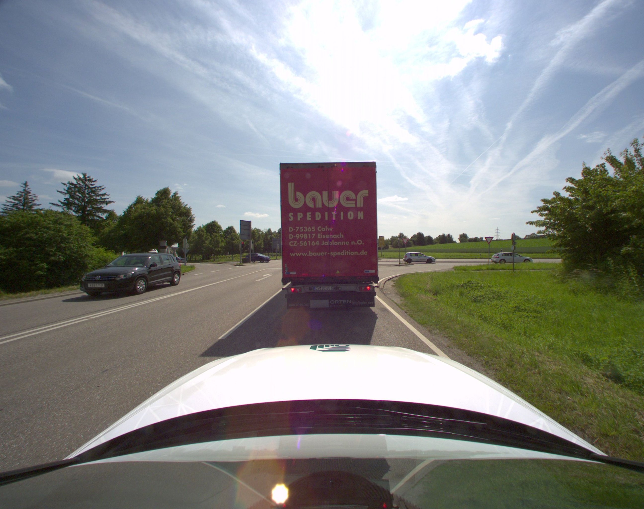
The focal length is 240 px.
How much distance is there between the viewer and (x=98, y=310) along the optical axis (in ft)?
22.1

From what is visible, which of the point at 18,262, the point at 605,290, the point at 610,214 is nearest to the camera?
the point at 605,290

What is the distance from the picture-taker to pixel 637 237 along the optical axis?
27.1ft

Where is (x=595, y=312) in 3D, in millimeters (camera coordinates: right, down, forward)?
(6778, 1485, 6076)

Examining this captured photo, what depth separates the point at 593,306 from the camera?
22.0 feet

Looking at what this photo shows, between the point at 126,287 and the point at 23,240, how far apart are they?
977 centimetres

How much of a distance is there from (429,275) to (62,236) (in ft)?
73.0

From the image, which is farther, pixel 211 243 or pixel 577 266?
pixel 211 243

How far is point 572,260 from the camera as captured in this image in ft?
35.7

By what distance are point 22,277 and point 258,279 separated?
12.1 meters

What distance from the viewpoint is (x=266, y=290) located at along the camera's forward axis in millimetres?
10051

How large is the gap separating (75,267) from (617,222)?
1033 inches

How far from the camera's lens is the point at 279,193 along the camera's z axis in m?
6.37

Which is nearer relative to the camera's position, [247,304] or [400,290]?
[247,304]

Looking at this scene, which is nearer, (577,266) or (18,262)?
(577,266)

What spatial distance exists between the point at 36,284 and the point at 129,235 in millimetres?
20449

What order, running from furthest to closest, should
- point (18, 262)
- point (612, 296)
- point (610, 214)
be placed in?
1. point (18, 262)
2. point (610, 214)
3. point (612, 296)

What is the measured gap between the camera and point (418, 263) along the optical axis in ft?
105

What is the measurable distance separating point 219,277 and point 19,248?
9915 mm

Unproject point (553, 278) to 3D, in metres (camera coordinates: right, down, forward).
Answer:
(10.21, 1.15, 10.85)

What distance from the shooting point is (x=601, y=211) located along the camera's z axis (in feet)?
26.8

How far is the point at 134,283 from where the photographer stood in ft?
30.8

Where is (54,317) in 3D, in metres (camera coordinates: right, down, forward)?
(-6.78, 1.59, 6.01)
